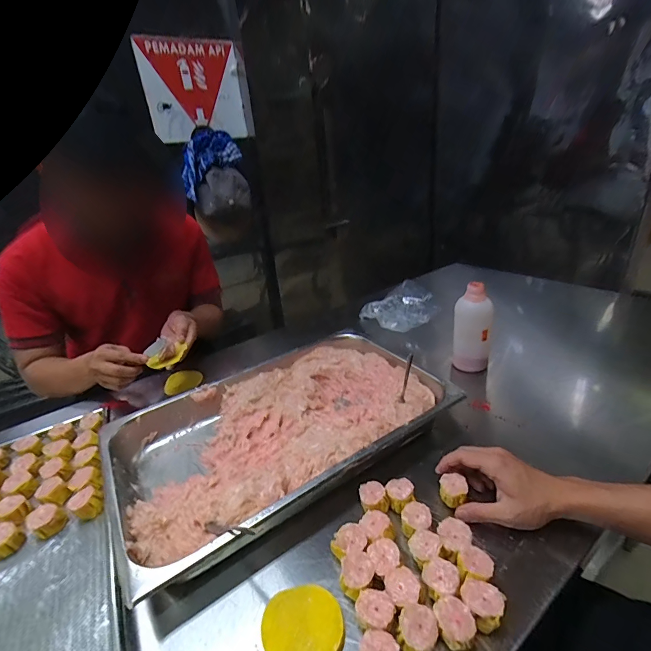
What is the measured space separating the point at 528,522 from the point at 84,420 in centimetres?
73.0

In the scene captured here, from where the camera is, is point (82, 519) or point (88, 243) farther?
point (88, 243)

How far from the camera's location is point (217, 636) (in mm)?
382

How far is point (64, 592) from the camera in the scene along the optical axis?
1.408 feet

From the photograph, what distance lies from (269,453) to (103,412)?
0.352 metres

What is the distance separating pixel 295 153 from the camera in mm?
1649

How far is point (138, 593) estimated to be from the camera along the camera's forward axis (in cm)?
36.8

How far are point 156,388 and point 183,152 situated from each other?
752 mm

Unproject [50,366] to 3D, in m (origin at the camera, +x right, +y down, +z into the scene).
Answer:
(-0.573, 0.085, 0.753)

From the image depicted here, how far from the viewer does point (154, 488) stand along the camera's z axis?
1.825 feet

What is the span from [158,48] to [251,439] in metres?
1.100

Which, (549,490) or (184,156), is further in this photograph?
(184,156)

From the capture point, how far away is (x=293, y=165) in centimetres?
165.6

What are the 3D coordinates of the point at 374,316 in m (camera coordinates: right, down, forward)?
(0.137, -0.024, 1.003)

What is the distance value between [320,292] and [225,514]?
146.0 centimetres

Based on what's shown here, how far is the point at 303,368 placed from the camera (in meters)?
0.760

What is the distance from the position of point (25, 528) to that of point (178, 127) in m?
1.091

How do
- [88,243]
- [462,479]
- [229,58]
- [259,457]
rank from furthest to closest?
[229,58], [88,243], [259,457], [462,479]

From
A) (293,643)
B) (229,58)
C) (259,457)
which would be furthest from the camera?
(229,58)

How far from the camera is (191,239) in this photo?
3.191ft

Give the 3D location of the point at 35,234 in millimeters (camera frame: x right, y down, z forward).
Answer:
(-626, -196, 782)

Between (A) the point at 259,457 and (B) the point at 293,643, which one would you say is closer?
(B) the point at 293,643

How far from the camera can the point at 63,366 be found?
73.6 cm
